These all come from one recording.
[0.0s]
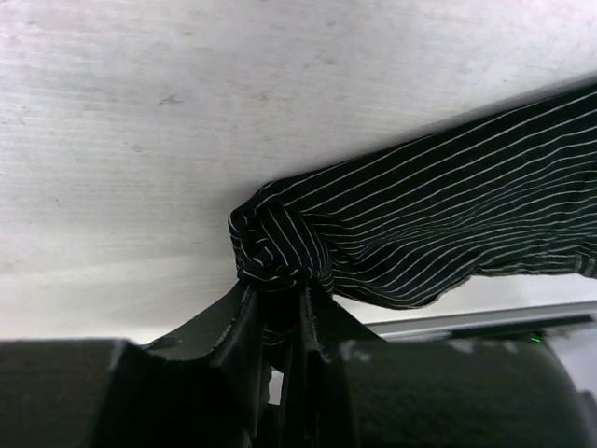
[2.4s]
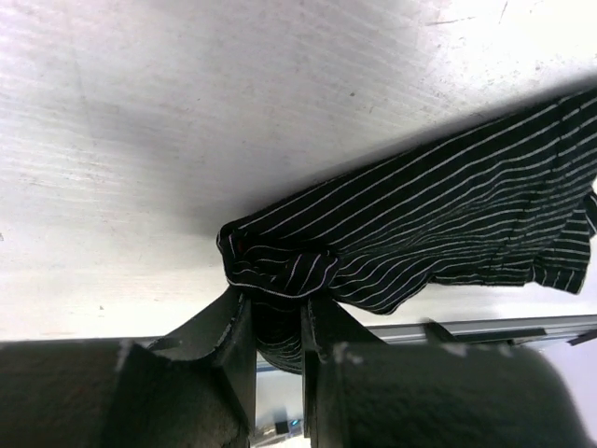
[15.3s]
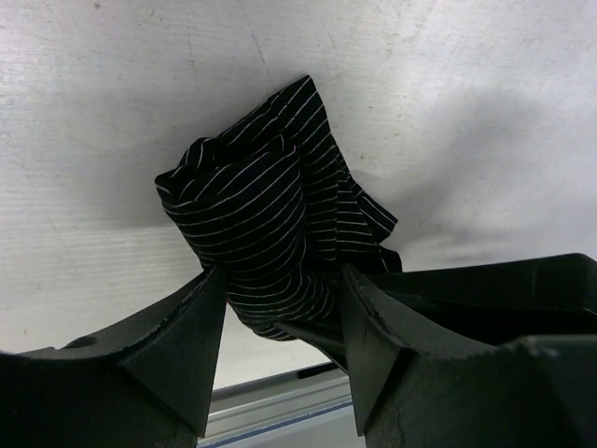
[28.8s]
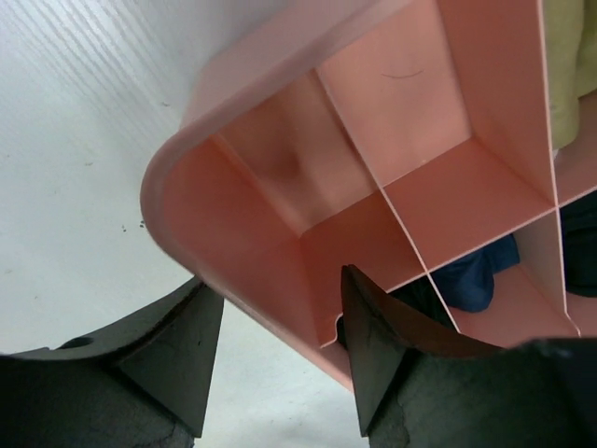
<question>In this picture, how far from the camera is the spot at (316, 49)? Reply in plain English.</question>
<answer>The estimated depth of the spot at (316, 49) from the camera is 8 cm.</answer>
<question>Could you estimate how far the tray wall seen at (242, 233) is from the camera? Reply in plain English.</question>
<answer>The camera sees the tray wall seen at (242, 233) at a depth of 15 cm.</answer>
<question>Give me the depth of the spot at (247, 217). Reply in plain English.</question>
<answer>The distance between the lens and the spot at (247, 217) is 16 cm.</answer>
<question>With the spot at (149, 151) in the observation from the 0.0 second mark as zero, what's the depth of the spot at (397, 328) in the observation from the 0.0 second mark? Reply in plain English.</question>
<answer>Subtracting the depth of the spot at (149, 151) in the observation from the 0.0 second mark from that of the spot at (397, 328) in the observation from the 0.0 second mark gives 21 cm.</answer>
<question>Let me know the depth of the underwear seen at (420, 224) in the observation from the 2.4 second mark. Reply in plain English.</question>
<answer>Relative to the camera, the underwear seen at (420, 224) in the observation from the 2.4 second mark sits at a depth of 13 cm.</answer>
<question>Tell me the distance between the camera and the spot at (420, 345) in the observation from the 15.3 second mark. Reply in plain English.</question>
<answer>The depth of the spot at (420, 345) in the observation from the 15.3 second mark is 7 cm.</answer>
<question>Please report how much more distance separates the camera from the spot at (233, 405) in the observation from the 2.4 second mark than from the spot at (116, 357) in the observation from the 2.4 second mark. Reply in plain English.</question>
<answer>Measured from the camera, the spot at (233, 405) in the observation from the 2.4 second mark sits behind the spot at (116, 357) in the observation from the 2.4 second mark by 4 cm.</answer>
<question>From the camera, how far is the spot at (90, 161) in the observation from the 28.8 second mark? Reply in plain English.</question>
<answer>Along the camera's viewing axis, the spot at (90, 161) in the observation from the 28.8 second mark is 18 cm out.</answer>
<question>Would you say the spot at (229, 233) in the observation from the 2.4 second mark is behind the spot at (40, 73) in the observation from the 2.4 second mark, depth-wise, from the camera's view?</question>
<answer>yes</answer>
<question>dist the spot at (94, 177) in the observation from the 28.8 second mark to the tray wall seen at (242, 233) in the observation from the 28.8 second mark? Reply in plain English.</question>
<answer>Between the spot at (94, 177) in the observation from the 28.8 second mark and the tray wall seen at (242, 233) in the observation from the 28.8 second mark, the distance is 9 cm.</answer>
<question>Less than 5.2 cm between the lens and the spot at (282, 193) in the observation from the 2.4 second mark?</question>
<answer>no</answer>
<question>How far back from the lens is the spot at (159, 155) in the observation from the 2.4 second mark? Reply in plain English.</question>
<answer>The spot at (159, 155) in the observation from the 2.4 second mark lies at roughly 10 cm from the camera.</answer>
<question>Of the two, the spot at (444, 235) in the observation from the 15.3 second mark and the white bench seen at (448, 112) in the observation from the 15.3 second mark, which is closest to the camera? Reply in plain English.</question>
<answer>In the depth comparison of the spot at (444, 235) in the observation from the 15.3 second mark and the white bench seen at (448, 112) in the observation from the 15.3 second mark, the closer one is the white bench seen at (448, 112) in the observation from the 15.3 second mark.</answer>
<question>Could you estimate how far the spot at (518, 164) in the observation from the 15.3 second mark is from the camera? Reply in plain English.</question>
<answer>The distance between the lens and the spot at (518, 164) in the observation from the 15.3 second mark is 23 cm.</answer>
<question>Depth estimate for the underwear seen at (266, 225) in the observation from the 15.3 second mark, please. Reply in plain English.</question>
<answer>The underwear seen at (266, 225) in the observation from the 15.3 second mark lies at roughly 15 cm from the camera.</answer>
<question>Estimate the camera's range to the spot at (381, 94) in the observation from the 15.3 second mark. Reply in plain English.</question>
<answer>The distance from the camera to the spot at (381, 94) in the observation from the 15.3 second mark comes out to 16 cm.</answer>
